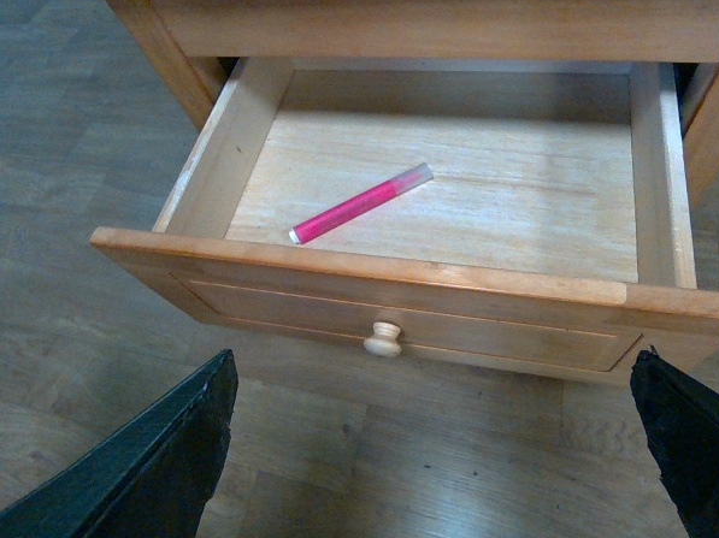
forward reach from the fingertips to the pink marker - 291 millimeters
approach-axis distance from the jaw tips to the open drawer near x=422, y=284 - 136 millimeters
